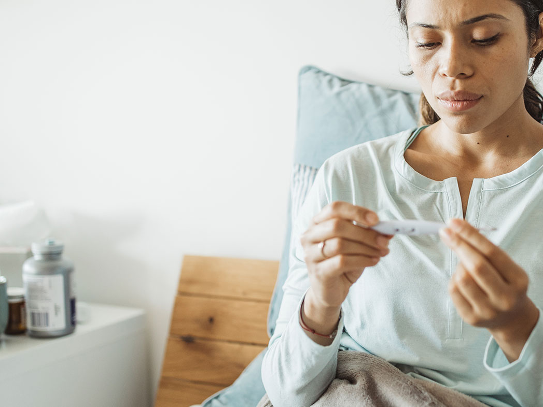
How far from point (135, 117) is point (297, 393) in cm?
108

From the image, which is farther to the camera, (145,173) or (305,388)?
(145,173)

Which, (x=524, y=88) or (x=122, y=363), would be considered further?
(x=122, y=363)

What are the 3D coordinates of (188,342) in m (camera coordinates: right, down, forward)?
(-0.21, 0.35, 1.55)

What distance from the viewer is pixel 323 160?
4.16 feet

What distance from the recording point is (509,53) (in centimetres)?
81

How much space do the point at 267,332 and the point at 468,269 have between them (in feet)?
2.83

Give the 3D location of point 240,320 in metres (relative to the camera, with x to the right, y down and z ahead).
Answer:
(-0.07, 0.29, 1.50)

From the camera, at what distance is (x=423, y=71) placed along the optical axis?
869 millimetres

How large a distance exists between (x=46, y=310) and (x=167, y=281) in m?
0.37

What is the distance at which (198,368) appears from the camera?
1532 millimetres

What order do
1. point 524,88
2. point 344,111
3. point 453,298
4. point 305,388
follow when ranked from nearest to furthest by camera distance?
point 453,298 → point 305,388 → point 524,88 → point 344,111

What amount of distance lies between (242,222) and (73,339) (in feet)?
1.57

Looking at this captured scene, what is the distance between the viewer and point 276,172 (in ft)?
5.03

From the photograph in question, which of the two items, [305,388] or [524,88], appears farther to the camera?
[524,88]

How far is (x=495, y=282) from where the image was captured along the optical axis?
0.60m

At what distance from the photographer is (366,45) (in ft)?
4.62

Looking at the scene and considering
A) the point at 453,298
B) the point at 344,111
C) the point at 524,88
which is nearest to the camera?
the point at 453,298

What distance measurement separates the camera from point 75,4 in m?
1.76

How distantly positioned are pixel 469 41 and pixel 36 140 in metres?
1.43

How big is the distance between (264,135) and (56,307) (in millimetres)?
624

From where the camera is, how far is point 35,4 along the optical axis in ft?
5.97

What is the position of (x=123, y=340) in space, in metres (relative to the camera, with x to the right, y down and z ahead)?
(-0.38, 0.36, 1.63)
